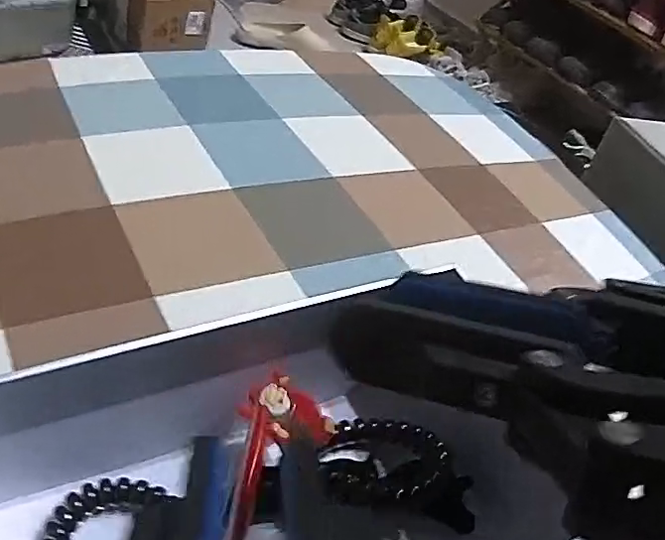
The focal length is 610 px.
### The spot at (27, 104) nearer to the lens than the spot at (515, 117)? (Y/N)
Y

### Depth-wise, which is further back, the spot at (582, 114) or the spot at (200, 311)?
spot at (582, 114)

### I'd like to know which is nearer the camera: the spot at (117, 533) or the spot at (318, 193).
spot at (117, 533)

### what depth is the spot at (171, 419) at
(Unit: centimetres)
17.4

